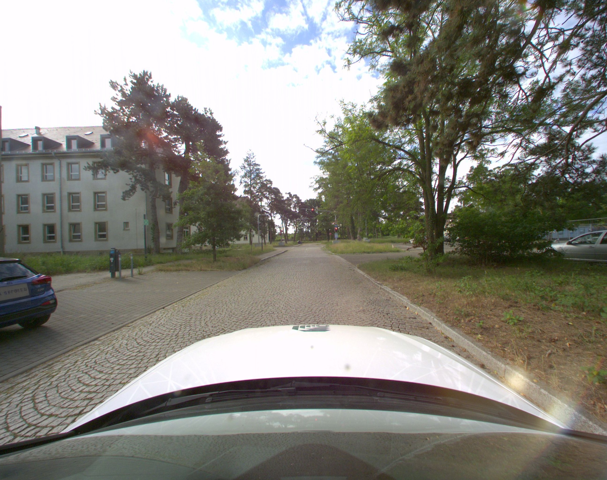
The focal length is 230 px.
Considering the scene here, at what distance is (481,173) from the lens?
33.1 feet

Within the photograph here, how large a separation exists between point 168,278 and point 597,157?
643 inches

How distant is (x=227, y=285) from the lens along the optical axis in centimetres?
833

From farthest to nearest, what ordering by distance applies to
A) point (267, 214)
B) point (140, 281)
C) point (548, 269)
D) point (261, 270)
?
point (267, 214) > point (261, 270) > point (140, 281) > point (548, 269)

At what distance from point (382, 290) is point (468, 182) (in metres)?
8.23

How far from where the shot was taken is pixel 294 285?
297 inches

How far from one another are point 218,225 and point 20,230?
1160 inches

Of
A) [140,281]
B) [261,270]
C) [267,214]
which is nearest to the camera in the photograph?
[140,281]

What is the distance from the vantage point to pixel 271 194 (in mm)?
58581

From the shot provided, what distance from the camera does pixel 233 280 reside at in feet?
31.1

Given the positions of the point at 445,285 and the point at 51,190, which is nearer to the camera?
the point at 445,285

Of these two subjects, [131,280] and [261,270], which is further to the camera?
[261,270]

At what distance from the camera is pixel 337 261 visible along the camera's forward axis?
1603cm

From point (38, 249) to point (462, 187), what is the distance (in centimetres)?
4146

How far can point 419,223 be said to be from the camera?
26.6 feet

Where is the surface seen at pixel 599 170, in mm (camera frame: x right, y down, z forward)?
(8531, -1968, 6637)

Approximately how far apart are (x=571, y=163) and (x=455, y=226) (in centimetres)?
353

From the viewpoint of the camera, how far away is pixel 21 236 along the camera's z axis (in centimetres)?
2622

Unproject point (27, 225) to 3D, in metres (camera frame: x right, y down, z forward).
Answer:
(-32.19, -1.48, 26.11)

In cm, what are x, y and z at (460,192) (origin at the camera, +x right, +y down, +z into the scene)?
(839, -250, 1249)

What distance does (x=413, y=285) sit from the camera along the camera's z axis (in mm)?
6232

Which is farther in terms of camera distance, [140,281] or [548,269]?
[140,281]

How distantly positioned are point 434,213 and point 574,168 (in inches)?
156
